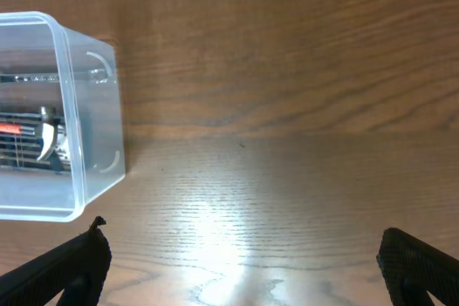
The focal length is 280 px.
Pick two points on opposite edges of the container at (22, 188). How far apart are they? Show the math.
Physical span ≈ 19.0 cm
Edge pixels: (44, 14), (44, 220)
Span in pixels = 220 − 14 = 206 px
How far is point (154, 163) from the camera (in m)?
0.34
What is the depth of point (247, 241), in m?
0.34
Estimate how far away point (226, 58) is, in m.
0.31
